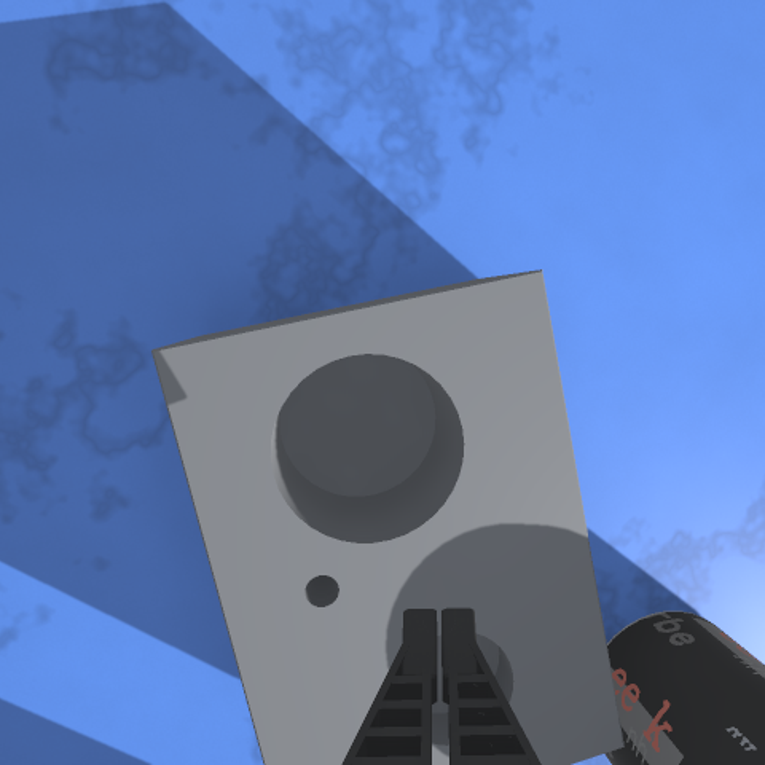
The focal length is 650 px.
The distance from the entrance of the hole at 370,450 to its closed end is 4.1 cm.
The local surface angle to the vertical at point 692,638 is 0°.
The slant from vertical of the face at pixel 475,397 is 90°.
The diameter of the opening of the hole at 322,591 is 0.8 cm.
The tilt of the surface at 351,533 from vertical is 0°.
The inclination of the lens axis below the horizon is 81°.
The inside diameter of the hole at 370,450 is 4.8 cm.
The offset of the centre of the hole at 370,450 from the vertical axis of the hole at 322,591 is 3.8 cm.
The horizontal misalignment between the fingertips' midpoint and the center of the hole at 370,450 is 2.9 cm.
